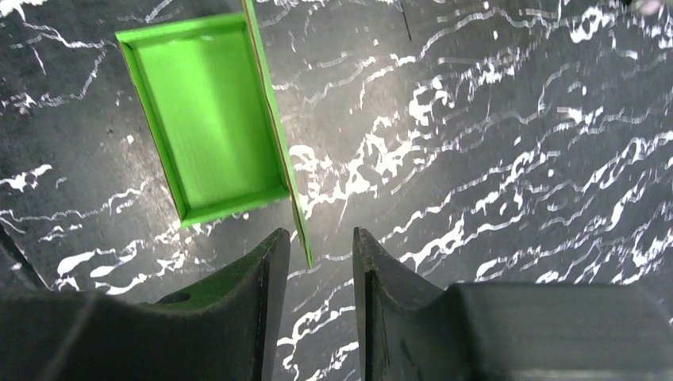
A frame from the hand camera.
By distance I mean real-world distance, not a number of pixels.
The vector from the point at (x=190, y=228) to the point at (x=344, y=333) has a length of 16.9 cm.
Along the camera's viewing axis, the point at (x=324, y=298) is 30.9 cm out.
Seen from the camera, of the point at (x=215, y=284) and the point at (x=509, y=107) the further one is the point at (x=509, y=107).
